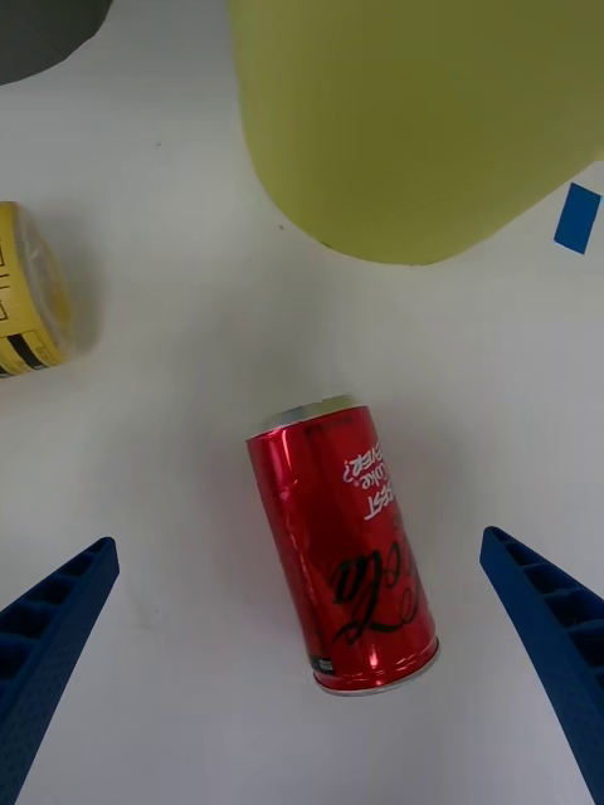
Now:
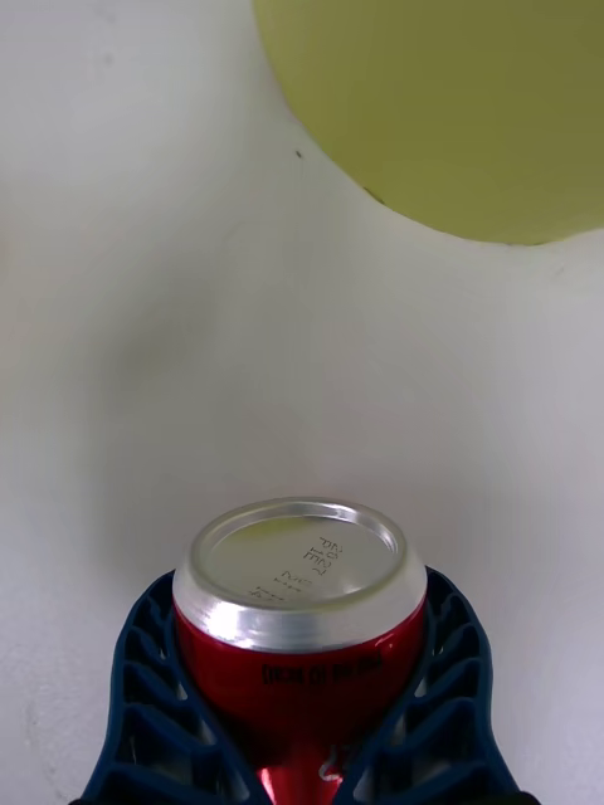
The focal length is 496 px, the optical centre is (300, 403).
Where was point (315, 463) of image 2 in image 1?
[303, 405]
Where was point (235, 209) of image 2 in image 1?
[244, 258]
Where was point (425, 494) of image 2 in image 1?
[377, 423]
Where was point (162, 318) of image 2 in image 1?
[204, 322]
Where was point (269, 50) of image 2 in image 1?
[258, 172]
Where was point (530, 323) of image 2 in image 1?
[433, 312]
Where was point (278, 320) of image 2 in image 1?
[273, 319]
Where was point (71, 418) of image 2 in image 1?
[152, 382]
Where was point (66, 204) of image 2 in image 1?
[147, 262]
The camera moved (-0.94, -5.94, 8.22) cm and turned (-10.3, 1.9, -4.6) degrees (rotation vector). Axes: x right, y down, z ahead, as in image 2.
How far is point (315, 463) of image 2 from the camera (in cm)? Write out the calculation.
Same point in image 1: (303, 405)
Lens distortion: small
Without the rotation = (303, 405) rotated by (10.3, -1.9, 4.6) degrees = (290, 315)
Disparity in y = 315 - 463 = -148 px
Pixels from centre = 315 - 403 = -88 px
Depth = (focal length * move down - pixels from centre * move ahead) / disparity = (496 * (-5.94) - (-88) * 8.22) / (-148) = (-2946.24 - (-723.36)) / (-148) = -2222.88 / (-148) = 15.0 cm
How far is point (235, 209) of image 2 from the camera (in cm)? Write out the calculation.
Same point in image 1: (244, 258)
Lens distortion: small
Without the rotation = (244, 258) rotated by (10.3, -1.9, 4.6) degrees = (239, 149)
Disparity in y = 149 - 209 = -60 px
Pixels from centre = 149 - 403 = -254 px
Depth = (focal length * move down - pixels from centre * move ahead) / disparity = (496 * (-5.94) - (-254) * 8.22) / (-60) = (-2946.24 - (-2087.88)) / (-60) = -858.36 / (-60) = 14.3 cm
